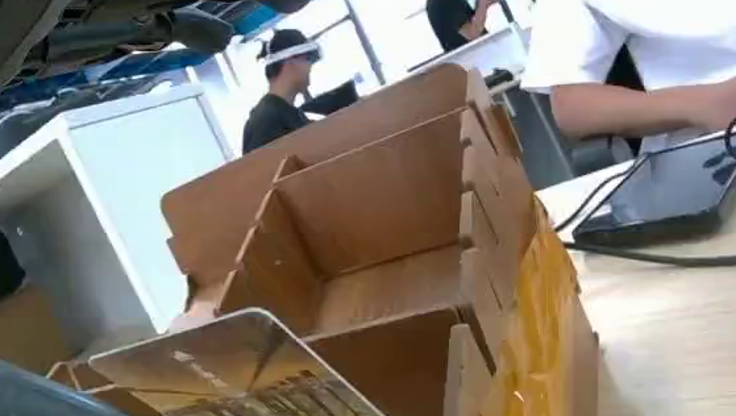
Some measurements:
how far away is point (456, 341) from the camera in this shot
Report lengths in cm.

Depth: 12.5cm.

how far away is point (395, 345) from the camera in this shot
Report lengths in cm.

Depth: 14.2cm.

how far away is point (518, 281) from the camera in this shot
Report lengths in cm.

Depth: 16.6cm.

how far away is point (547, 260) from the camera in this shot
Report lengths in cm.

Depth: 19.9cm.

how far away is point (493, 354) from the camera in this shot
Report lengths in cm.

Depth: 13.3cm.

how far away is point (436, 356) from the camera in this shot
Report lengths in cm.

Depth: 14.0cm.

